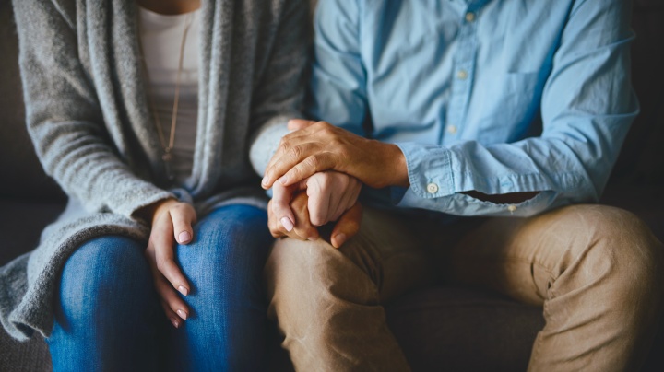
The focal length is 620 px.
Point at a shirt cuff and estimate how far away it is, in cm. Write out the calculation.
Position in the image: (428, 169)
Endpoints: (411, 142), (444, 195)
Size in pixels = sqrt((444 - 411)^2 + (195 - 142)^2) = 62 px
Physical size: about 7.8 cm
Depth = focal length * physical size / size in pixels = 620 * 7.8 / 62 = 78.0 cm
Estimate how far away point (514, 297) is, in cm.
84.0
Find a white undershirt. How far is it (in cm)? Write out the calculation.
Position in the image: (165, 79)
Endpoints: (165, 15), (183, 179)
Size in pixels = sqrt((183 - 165)^2 + (179 - 15)^2) = 165 px
Physical size: about 24.7 cm
Depth = focal length * physical size / size in pixels = 620 * 24.7 / 165 = 92.8 cm
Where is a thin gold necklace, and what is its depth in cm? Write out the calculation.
Position in the image: (174, 109)
Endpoints: (169, 179), (187, 13)
Size in pixels = sqrt((187 - 169)^2 + (179 - 13)^2) = 167 px
Physical size: about 25.2 cm
Depth = focal length * physical size / size in pixels = 620 * 25.2 / 167 = 93.6 cm
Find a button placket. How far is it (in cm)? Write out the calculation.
Position in the image: (462, 74)
Endpoints: (454, 135), (471, 11)
Size in pixels = sqrt((471 - 454)^2 + (135 - 11)^2) = 125 px
Physical size: about 17.9 cm
Depth = focal length * physical size / size in pixels = 620 * 17.9 / 125 = 88.8 cm
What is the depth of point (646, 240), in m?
0.729
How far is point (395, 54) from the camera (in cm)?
90.4
